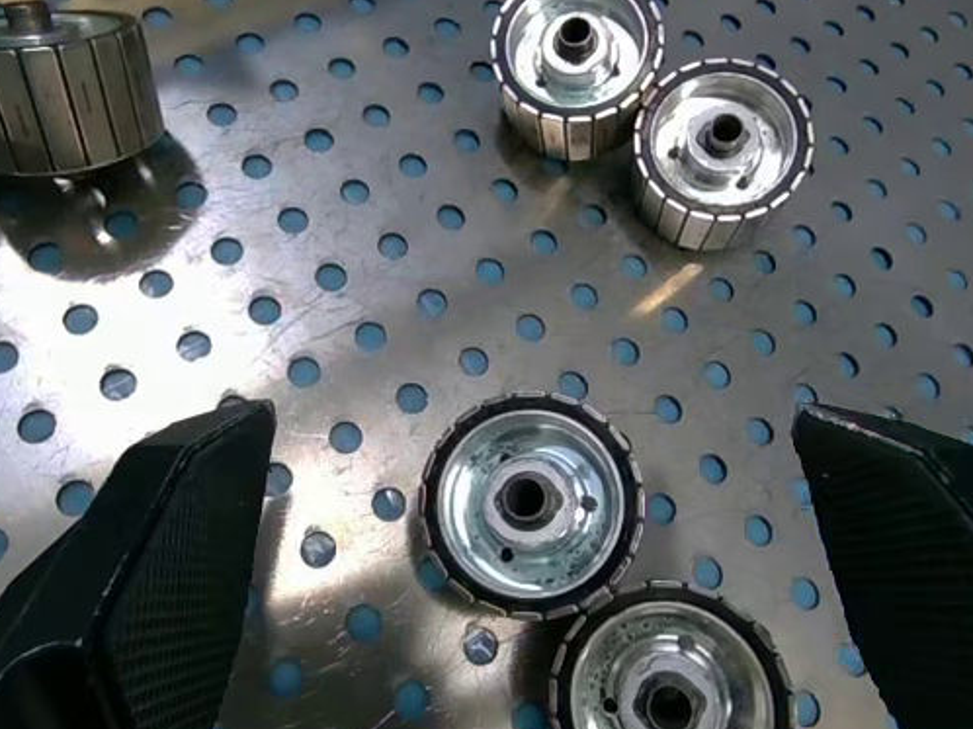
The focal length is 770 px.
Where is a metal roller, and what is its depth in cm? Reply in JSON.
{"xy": [47, 92], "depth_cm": 12.2}
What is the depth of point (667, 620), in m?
0.121
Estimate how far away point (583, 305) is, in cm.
16.3
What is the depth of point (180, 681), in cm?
7.0
